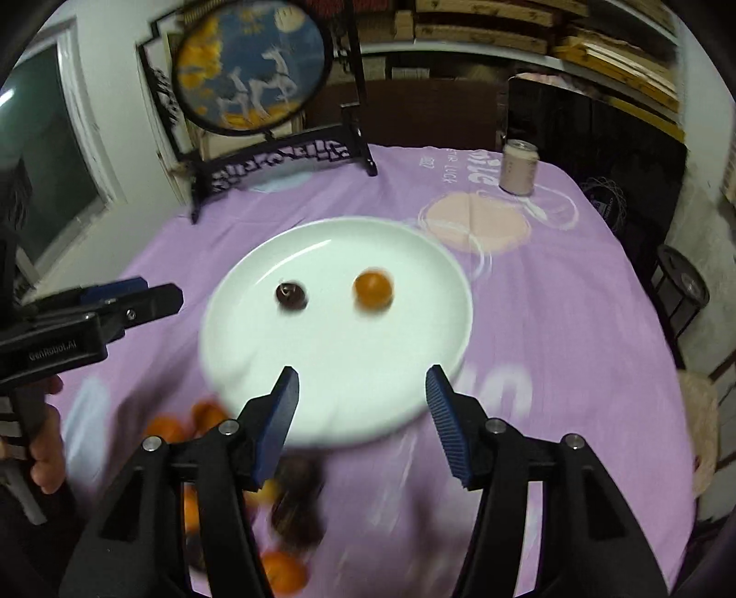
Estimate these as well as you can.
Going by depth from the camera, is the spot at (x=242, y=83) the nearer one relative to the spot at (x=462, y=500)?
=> no
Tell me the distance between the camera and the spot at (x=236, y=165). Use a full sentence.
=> Along the camera's viewing axis, the spot at (x=236, y=165) is 498 millimeters out.
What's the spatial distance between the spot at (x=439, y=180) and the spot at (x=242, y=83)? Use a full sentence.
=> In the real scene, the spot at (x=439, y=180) and the spot at (x=242, y=83) are separated by 414 millimeters, point to point.
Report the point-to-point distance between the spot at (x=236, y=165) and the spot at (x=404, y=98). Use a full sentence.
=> distance from the spot at (x=236, y=165) to the spot at (x=404, y=98) is roughly 803 millimeters
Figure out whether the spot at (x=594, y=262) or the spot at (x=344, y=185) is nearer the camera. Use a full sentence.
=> Between the spot at (x=344, y=185) and the spot at (x=594, y=262), the one more in the foreground is the spot at (x=594, y=262).
